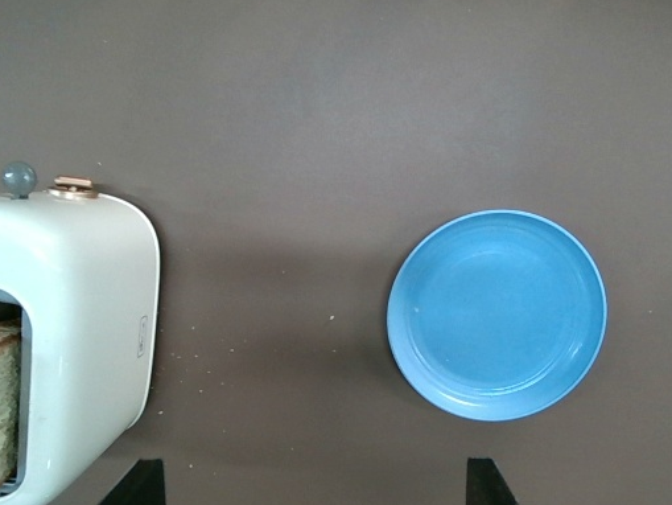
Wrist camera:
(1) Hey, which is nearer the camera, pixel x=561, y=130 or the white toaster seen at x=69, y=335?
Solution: The white toaster seen at x=69, y=335 is closest.
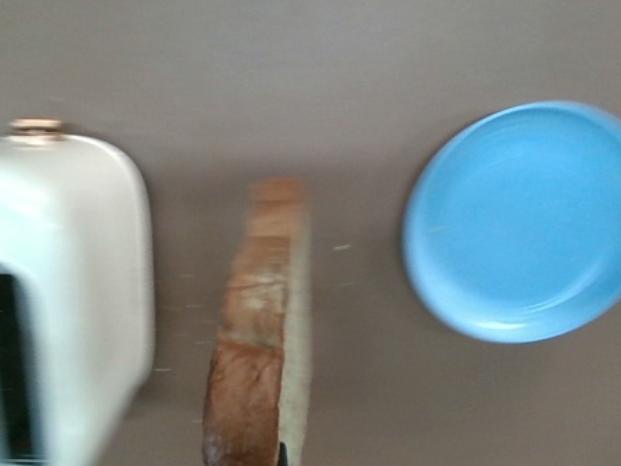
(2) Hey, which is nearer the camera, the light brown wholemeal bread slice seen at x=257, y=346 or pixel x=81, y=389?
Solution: The light brown wholemeal bread slice seen at x=257, y=346 is closest.
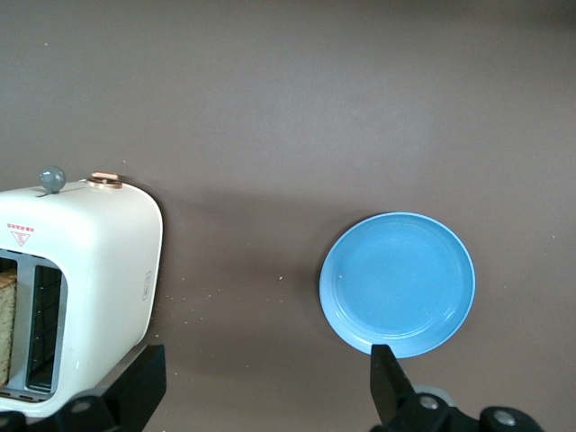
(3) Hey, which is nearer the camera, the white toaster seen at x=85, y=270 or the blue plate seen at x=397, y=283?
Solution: The white toaster is closest.
